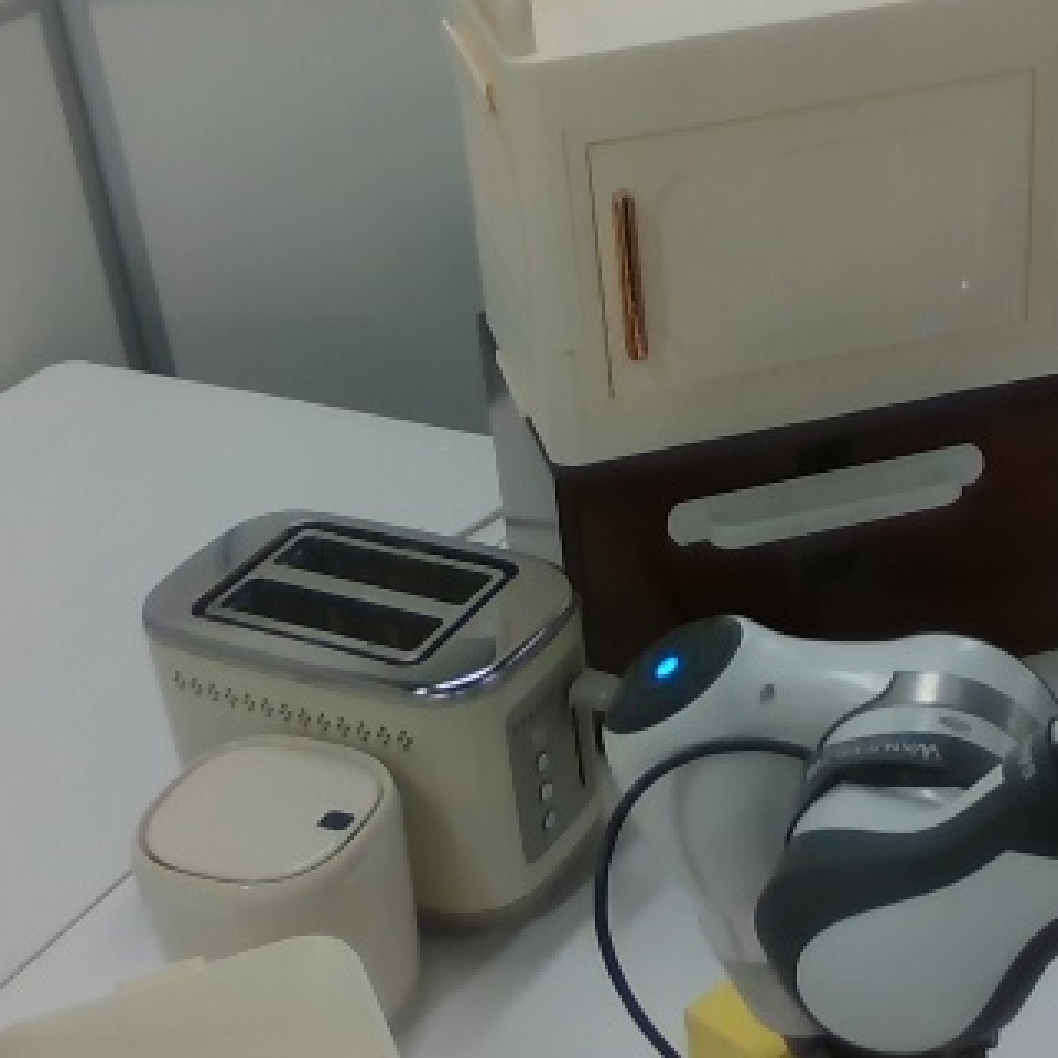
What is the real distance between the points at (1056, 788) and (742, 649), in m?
0.170
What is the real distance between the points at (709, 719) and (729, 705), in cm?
0.9
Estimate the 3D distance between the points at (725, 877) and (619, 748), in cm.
6.9
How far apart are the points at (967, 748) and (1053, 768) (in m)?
0.091
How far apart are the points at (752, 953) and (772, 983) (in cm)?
1.7
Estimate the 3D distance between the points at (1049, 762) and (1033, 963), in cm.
8.2
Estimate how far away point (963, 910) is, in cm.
68.9
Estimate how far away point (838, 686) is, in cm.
78.5
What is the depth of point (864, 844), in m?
0.712
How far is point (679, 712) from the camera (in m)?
0.784
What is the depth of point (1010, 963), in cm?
69.8
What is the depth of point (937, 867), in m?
0.687
